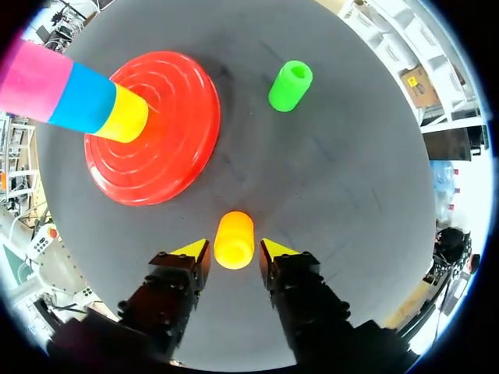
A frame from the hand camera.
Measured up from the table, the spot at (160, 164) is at 2cm.
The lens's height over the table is 15cm.
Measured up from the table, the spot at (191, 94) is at 2cm.
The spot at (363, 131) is 0cm above the table.
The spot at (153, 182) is 2cm above the table.
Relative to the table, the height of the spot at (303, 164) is 0cm.
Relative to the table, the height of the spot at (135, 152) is 2cm.
